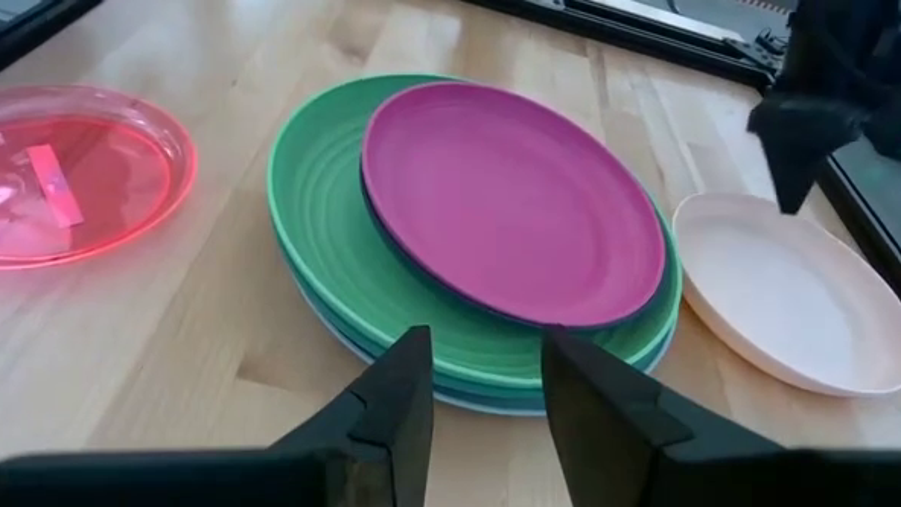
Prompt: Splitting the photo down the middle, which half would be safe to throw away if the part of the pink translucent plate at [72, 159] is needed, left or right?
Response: Right.

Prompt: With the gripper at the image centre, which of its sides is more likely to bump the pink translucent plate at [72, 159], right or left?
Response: Left.

